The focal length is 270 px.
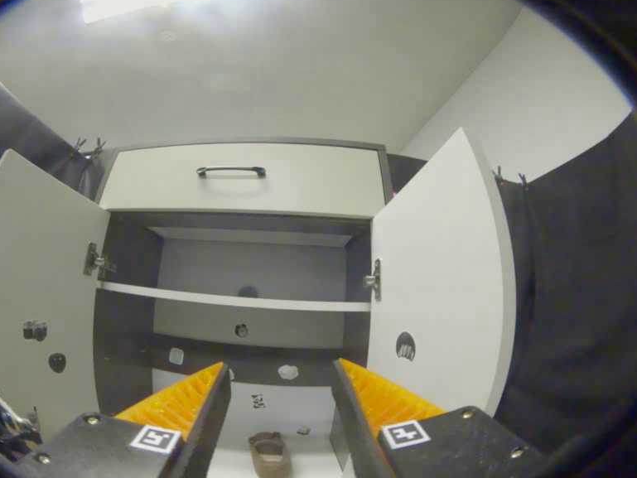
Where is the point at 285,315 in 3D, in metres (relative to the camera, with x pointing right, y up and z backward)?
(-0.079, -0.214, -0.630)

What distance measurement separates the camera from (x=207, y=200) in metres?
0.398

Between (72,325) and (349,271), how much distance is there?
58.3 cm

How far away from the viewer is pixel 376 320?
37.4cm

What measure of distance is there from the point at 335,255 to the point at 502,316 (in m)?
0.569

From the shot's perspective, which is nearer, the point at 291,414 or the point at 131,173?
the point at 131,173

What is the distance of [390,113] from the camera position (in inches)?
81.86

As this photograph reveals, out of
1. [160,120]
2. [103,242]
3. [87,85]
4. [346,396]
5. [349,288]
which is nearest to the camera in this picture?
[346,396]

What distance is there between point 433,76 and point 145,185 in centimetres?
222.1

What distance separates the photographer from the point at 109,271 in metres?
0.384

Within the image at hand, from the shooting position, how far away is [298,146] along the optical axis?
46.5cm

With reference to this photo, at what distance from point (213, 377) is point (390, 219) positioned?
12.48 inches

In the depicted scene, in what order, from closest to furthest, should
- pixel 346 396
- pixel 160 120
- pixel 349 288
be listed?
pixel 346 396
pixel 349 288
pixel 160 120

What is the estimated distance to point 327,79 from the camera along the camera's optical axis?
168.5 centimetres

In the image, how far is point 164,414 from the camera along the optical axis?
0.070m

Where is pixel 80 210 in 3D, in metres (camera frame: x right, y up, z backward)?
(-0.367, 0.060, -0.291)

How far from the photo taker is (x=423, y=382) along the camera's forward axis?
0.678 ft

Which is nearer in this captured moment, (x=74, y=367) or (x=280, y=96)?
(x=74, y=367)

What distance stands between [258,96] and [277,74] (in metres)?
0.282

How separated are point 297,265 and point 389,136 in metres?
2.242

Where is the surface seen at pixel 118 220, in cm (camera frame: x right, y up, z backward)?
(-38.7, 4.7, -41.3)

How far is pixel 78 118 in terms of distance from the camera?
54.94 inches

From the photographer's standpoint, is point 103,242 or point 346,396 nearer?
point 346,396
